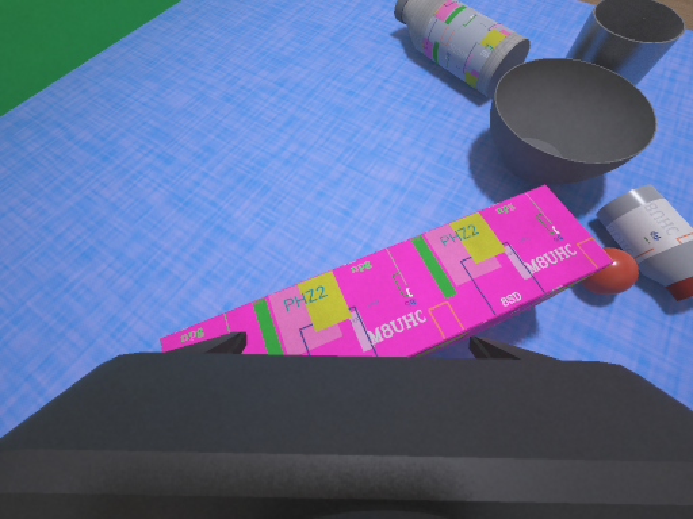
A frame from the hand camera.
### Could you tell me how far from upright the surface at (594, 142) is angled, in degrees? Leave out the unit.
34

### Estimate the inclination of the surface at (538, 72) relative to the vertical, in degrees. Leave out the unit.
10

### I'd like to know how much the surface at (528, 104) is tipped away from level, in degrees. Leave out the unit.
58

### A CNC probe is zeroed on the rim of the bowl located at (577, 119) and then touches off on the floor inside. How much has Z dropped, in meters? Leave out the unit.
0.065

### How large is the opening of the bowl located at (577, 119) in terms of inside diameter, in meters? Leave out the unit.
0.127

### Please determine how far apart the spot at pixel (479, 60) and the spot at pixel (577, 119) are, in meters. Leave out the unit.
0.117

